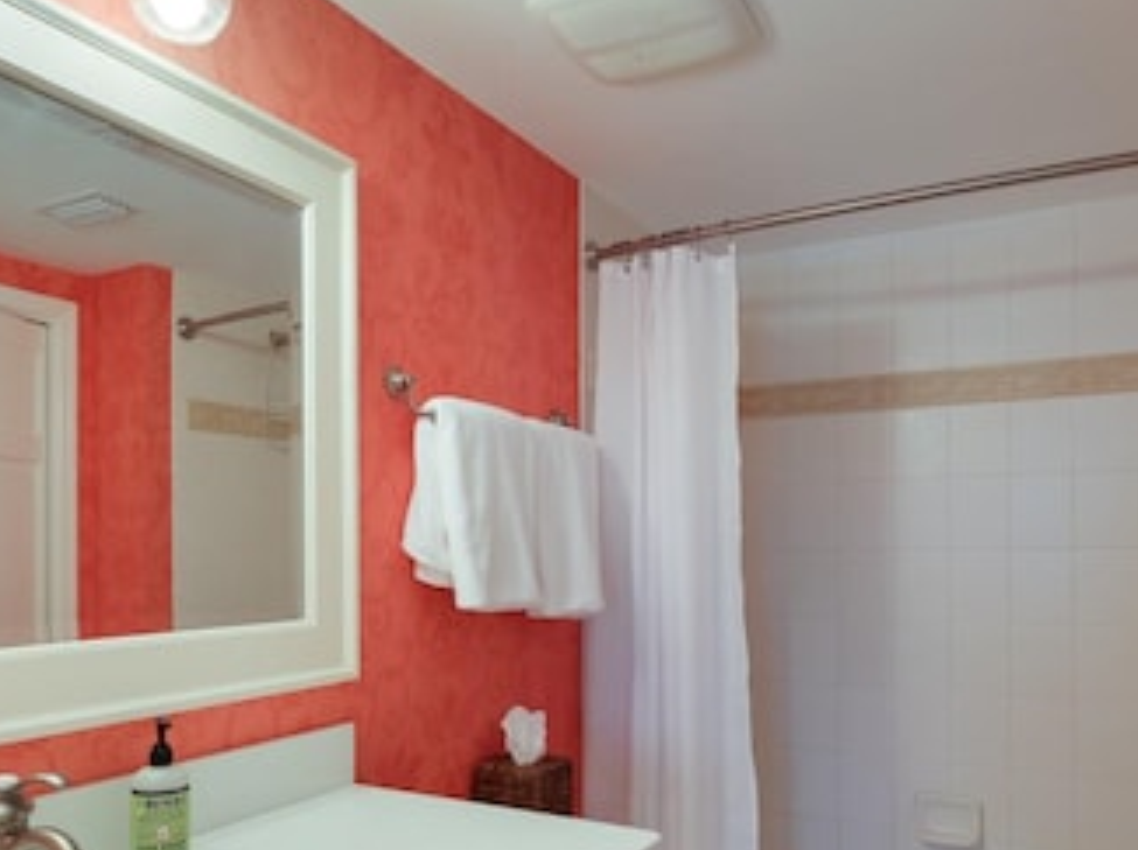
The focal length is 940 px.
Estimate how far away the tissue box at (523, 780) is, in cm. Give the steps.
Edges: (471, 773), (576, 788)
Physical size: about 20.1 cm
Apparent size = sqrt((576 - 471)^2 + (788 - 773)^2) = 106 px
Depth = focal length * physical size / apparent size = 940 * 20.1 / 106 = 178.2 cm
